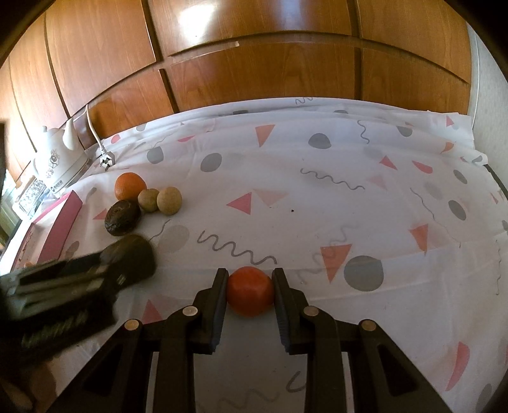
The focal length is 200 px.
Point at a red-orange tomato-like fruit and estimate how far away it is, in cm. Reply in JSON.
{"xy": [249, 291], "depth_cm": 9.8}
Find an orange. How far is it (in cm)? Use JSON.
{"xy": [129, 184], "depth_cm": 18.1}
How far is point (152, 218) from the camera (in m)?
0.181
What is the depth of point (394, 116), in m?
0.256
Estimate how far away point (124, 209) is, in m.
0.166
